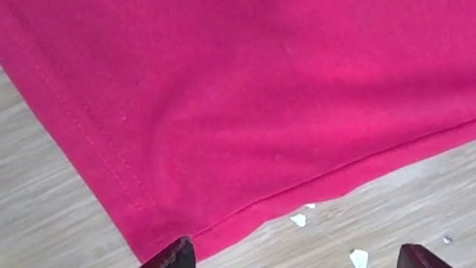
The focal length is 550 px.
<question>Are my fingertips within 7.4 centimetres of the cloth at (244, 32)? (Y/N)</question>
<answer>N.</answer>
